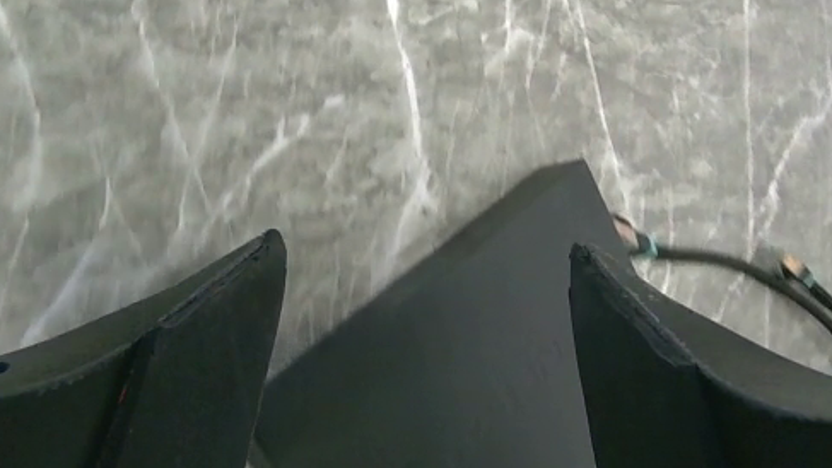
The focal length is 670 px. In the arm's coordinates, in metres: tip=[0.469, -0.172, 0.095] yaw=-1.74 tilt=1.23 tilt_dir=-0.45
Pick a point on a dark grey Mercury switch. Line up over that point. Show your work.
Dark grey Mercury switch: at (422, 453)
Going straight down, the gripper lands at: (280, 279)
Offset right in the image: about 0.039 m
Offset up in the image: about -0.051 m
Image right, in the arm's axes = (cos(yaw), sin(yaw)) = (cos(-1.74), sin(-1.74)) = (-0.168, -0.986)
Image up, in the arm's axes = (-sin(yaw), cos(yaw)) = (0.986, -0.168)
Move = offset right * image right + offset up * image up = 0.039 * (-0.168, -0.986) + (-0.051) * (0.986, -0.168) = (-0.057, -0.030) m
New position = tip + move = (0.469, -0.172) + (-0.057, -0.030) = (0.412, -0.202) m
Distance to move = sqrt((-0.057)^2 + (-0.030)^2) = 0.064 m
Lined up to begin with (within 0.02 m)? 0.064 >= 0.02, so no
